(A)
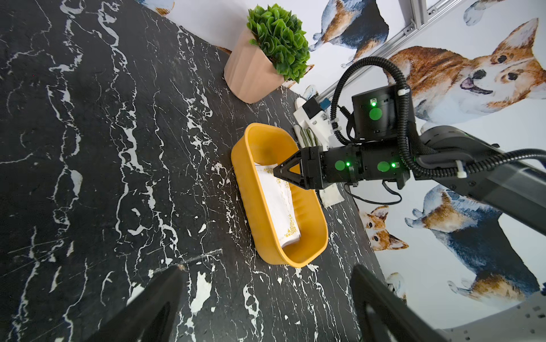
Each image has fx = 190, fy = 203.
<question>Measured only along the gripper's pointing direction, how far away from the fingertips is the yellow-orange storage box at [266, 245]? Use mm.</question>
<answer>About 149 mm</answer>
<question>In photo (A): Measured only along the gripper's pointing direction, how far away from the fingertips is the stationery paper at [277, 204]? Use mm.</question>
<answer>About 236 mm</answer>
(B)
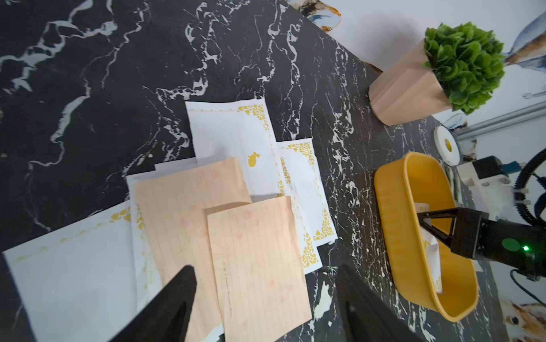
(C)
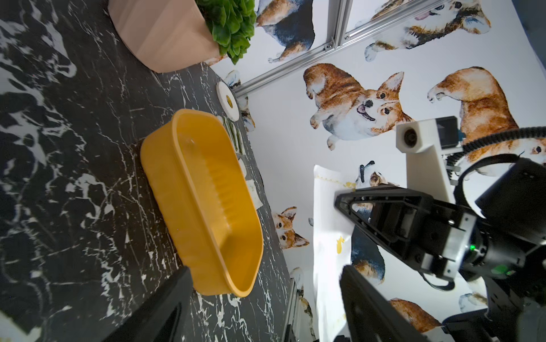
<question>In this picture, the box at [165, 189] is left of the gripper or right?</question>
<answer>Left</answer>
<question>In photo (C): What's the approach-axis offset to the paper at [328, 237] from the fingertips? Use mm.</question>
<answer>About 83 mm</answer>
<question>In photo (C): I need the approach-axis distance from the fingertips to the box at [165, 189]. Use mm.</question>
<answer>About 119 mm</answer>
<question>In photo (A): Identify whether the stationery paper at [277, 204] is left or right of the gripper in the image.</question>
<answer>Right</answer>
